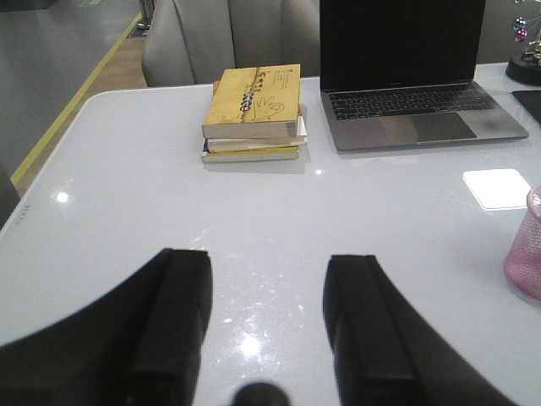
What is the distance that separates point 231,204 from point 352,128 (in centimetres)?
25.7

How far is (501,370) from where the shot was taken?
373 mm

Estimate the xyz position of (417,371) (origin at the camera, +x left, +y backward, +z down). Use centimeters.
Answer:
(-2.4, -7.0, 3.1)

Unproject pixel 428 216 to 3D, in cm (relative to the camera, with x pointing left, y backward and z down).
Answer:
(-20.0, -53.2, 4.2)

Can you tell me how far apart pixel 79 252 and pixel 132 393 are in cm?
49.4

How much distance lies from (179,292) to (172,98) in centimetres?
79.2

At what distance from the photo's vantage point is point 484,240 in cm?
49.6

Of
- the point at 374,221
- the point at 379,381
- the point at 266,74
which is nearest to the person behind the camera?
the point at 379,381

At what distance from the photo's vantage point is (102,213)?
1.878 feet

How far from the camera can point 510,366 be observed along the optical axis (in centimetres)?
37.6

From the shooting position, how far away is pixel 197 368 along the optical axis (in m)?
0.088

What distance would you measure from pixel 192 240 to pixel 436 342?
18.30 inches

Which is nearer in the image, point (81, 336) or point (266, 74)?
point (81, 336)

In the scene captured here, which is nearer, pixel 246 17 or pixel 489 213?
pixel 489 213

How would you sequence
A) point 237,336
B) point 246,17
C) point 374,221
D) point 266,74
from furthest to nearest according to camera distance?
point 246,17, point 266,74, point 374,221, point 237,336

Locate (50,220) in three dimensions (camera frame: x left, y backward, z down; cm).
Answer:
(29.9, -56.7, 4.9)

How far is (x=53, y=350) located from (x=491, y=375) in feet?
1.336

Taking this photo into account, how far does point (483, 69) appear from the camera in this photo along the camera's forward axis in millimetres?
874

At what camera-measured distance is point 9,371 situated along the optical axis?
0.201 feet

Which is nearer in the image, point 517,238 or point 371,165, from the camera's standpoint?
point 517,238

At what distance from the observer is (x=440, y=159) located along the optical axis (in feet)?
2.062

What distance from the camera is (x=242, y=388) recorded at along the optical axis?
373 millimetres

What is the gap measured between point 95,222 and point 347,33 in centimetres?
53.6
